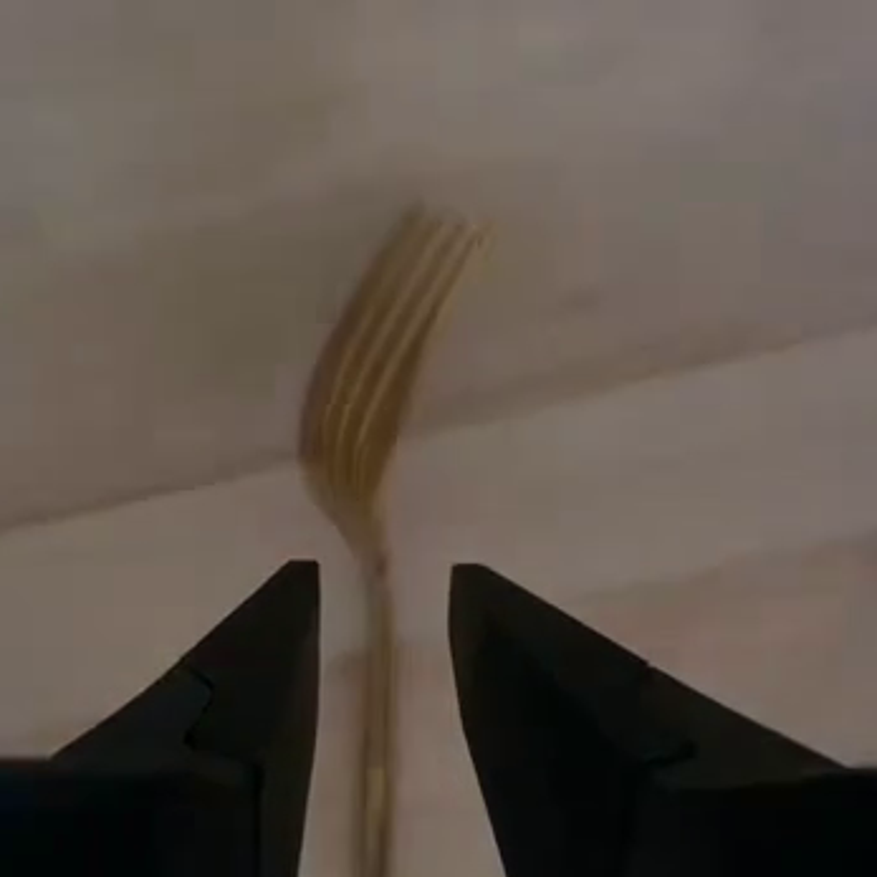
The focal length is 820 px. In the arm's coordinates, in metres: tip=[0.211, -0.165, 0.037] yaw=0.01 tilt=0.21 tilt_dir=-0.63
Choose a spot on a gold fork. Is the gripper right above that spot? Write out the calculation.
Gold fork: pixel (362, 380)
Where the gripper would land: (329, 440)
Offset right in the picture: about 0.005 m
Offset up in the picture: about 0.012 m
Picture right, in the arm's axes = (cos(yaw), sin(yaw)) = (cos(0.01), sin(0.01)) = (1.000, 0.010)
Picture up, in the arm's axes = (-sin(yaw), cos(yaw)) = (-0.010, 1.000)
Move = offset right * picture right + offset up * picture up = 0.005 * (1.000, 0.010) + 0.012 * (-0.010, 1.000) = (0.005, 0.012) m
Goal = tip + move = (0.211, -0.165) + (0.005, 0.012) = (0.216, -0.153) m
Length of the move = sqrt(0.005^2 + 0.012^2) = 0.013 m
Lined up (within 0.02 m)? 0.013 < 0.02, so yes
